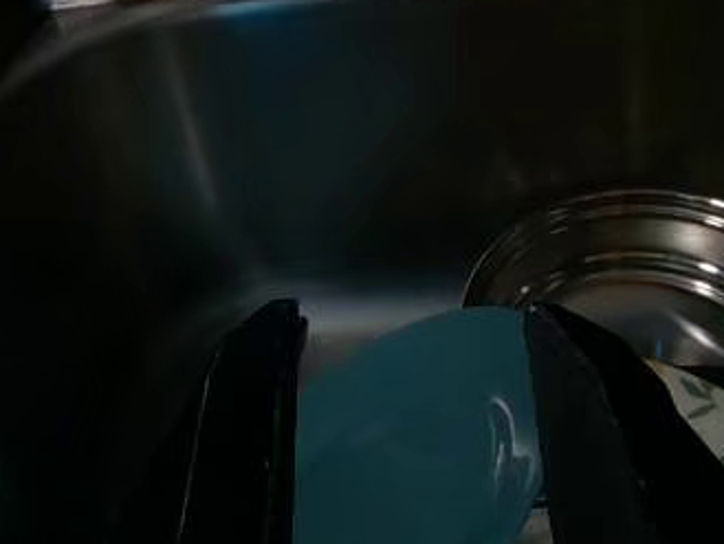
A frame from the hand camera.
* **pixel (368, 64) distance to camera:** 418mm
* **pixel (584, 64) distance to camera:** 419mm
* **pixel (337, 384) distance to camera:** 410mm
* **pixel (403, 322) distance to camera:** 487mm
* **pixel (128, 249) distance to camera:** 419mm
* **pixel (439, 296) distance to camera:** 488mm
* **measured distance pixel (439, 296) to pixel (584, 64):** 145mm
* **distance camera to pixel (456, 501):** 315mm
